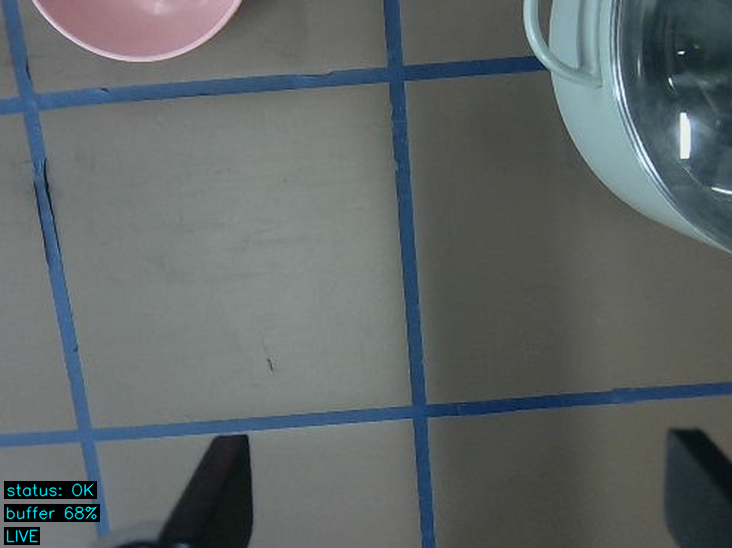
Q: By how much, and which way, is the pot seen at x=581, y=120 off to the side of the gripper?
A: Seen from the wrist camera, the pot seen at x=581, y=120 is offset from the fingertips by 8.7 centimetres right.
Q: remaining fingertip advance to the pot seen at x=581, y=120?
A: Along where the gripper points, the separation between its tips and the pot seen at x=581, y=120 is 22.1 centimetres.
